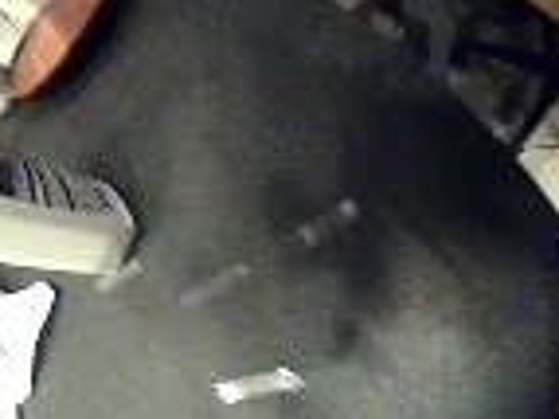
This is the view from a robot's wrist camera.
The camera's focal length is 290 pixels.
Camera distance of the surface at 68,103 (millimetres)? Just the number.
277
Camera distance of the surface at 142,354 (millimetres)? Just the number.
187
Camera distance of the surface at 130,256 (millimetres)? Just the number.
204
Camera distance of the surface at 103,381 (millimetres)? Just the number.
192
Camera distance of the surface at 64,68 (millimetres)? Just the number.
280
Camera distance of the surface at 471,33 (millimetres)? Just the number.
690
